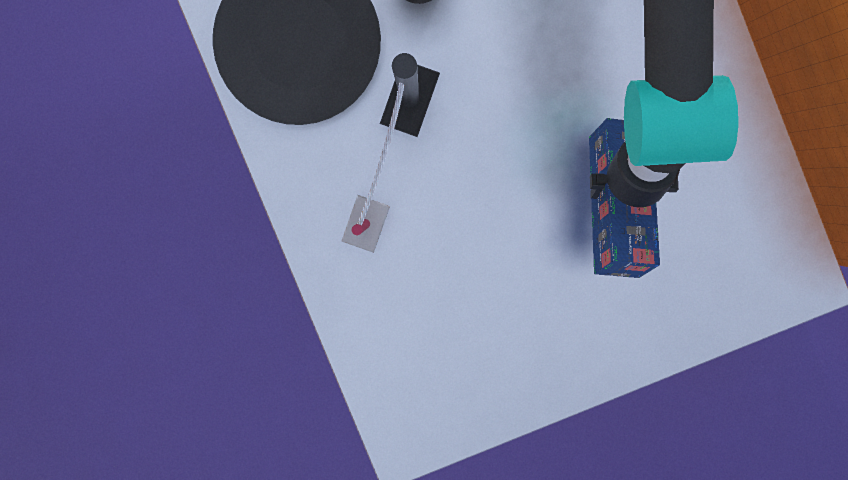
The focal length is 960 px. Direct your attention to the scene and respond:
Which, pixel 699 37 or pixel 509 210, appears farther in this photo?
pixel 509 210

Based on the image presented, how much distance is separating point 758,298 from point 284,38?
34.32 inches

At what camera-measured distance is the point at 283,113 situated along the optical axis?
1.521 m

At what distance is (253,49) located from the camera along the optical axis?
152.6 centimetres

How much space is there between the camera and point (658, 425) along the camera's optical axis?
2254 millimetres

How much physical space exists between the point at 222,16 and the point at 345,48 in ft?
0.654

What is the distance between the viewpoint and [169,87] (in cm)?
220.7

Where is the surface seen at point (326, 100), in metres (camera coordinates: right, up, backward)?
(-0.155, 0.222, -1.523)

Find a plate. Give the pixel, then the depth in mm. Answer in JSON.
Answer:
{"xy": [296, 55], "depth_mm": 1527}

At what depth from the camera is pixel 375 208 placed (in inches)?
60.24

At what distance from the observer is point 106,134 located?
2.213 meters

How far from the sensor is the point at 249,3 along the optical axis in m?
1.516

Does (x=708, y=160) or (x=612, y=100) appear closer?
(x=708, y=160)

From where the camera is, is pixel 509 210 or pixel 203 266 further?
pixel 203 266

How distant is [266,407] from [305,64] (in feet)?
3.300

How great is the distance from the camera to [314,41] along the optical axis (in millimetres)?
1525

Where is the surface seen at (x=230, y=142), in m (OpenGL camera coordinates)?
(-0.448, 0.226, -2.215)

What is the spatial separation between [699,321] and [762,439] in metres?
0.852
